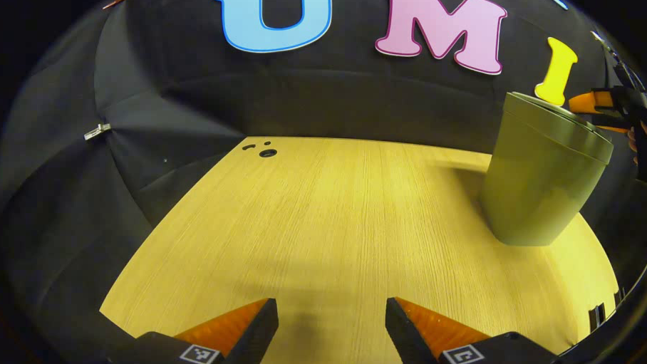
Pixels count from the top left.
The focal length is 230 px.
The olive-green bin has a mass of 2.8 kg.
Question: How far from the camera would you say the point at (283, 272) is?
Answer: approximately 31.9 centimeters

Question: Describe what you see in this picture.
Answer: A gripper with orange and black fingers reaches over a light wooden table with an olive-green bin on its right side, in front of black fabric decorated with colourful letters.

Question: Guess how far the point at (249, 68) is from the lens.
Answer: approximately 54.7 centimeters

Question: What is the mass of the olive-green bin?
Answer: The olive-green bin has a mass of 2.8 kg.

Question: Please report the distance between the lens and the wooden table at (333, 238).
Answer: approximately 38.1 centimeters

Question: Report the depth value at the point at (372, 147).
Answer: approximately 71.5 centimeters

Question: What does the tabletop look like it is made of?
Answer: The tabletop looks like it is made of light-coloured wood.

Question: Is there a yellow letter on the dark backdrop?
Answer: Yes, there is.

